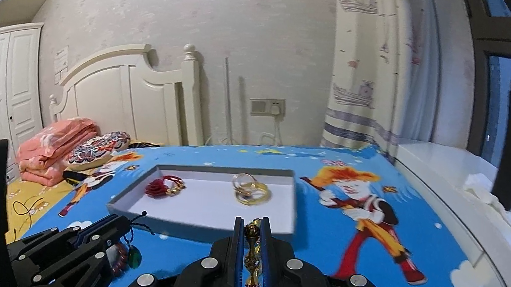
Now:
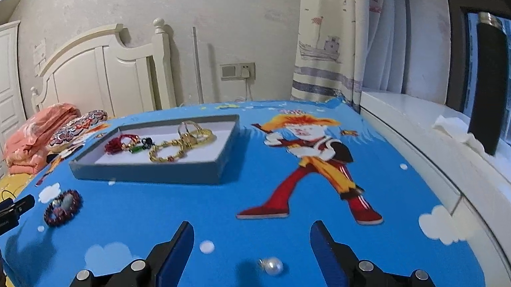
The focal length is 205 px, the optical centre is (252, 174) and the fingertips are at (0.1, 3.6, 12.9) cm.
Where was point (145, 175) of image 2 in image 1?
[204, 235]
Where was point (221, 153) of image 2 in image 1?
[293, 221]
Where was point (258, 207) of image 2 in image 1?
[333, 276]
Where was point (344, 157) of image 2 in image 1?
[391, 219]
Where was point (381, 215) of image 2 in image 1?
[425, 275]
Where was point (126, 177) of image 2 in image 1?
[182, 234]
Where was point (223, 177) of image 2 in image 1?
[294, 244]
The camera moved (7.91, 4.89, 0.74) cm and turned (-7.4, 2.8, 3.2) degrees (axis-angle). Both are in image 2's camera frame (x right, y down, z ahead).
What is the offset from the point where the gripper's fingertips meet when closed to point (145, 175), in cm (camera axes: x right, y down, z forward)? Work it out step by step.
Match in image 1: (204, 235)
Lens distortion: too large to triangulate
Estimated depth ≈ 24.3 cm
Right of the camera ≈ -14.0 cm
Down from the camera ≈ 0.1 cm
From the fingertips = (right, down, depth) − fingertips = (-14.0, 0.1, 24.3) − (0.1, 3.6, 12.9) = (-14.1, -3.5, 11.4) cm
Between the fingers? no
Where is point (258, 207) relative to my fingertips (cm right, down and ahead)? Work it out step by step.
Match in image 1: (333, 276)
Lens distortion: too large to triangulate
Estimated depth ≈ 20.6 cm
Right of the camera = (x − centre x) × depth ÷ focal length = (258 − 252) × 20.6 ÷ 205 = 0.6 cm
Down from the camera = (y − centre y) × depth ÷ focal length = (207 − 174) × 20.6 ÷ 205 = 3.3 cm
From the fingertips = (right, down, depth) − fingertips = (0.6, 3.3, 20.6) − (0.1, 3.6, 12.9) = (0.5, -0.3, 7.7) cm
Between the fingers? no
